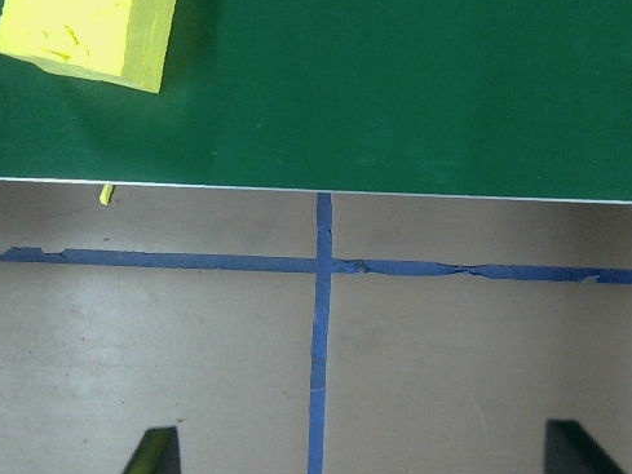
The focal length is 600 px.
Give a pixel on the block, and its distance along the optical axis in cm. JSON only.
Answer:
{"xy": [87, 7], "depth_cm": 26.7}

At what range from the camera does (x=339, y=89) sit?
12.75 inches

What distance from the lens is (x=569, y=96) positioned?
0.321 metres

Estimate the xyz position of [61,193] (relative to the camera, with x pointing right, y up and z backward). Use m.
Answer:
(-0.173, 0.030, -0.405)

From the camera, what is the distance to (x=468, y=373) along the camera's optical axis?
1.346 feet

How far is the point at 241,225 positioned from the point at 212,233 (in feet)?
0.066

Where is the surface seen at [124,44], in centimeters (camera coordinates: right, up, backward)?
(-8.8, 8.8, -27.2)

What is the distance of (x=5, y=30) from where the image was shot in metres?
0.269

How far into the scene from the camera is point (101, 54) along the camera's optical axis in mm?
272

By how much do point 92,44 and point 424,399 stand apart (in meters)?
0.302

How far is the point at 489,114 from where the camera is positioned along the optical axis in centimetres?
32.2

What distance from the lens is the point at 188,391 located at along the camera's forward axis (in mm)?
415

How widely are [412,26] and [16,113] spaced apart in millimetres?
223

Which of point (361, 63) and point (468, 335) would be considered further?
point (468, 335)

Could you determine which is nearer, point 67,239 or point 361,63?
point 361,63

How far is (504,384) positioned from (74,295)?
0.300m

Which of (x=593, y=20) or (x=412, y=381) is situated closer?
(x=593, y=20)

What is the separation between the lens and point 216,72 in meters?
0.325
